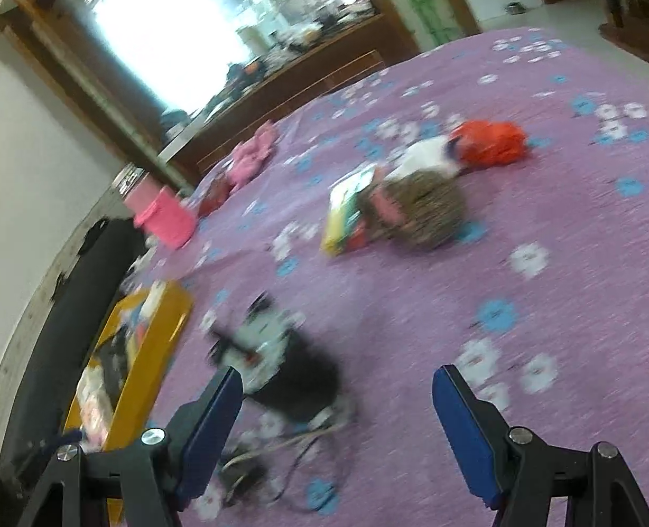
In this image, is the point at 459,415 over 4.4 centimeters away from the camera?

Yes.

Please report the distance between the lens and the point at 197,295. Tell me briefly.

It's about 38.7 centimeters away.

For the log: distance between the point at 197,295 and the point at 459,415? Tell me briefly.

Roughly 36.3 centimeters.

Quick one: the point at 164,437 or the point at 419,183, which is farther out from the camera? Tell me briefly.

The point at 419,183 sits farther back.

How far is the point at 164,437 away from the point at 288,87? Tell me briefly.

Roughly 127.3 centimeters.

What is the distance between the camera and the point at 177,168? Tell me briefly.

Roughly 149.3 centimeters.

The point at 484,39 — depth? Tell me briefly.

The point at 484,39 sits about 44.9 centimeters away.

Estimate the camera's range to the point at 288,87. Tell me briefly.

The depth is 111.5 centimeters.

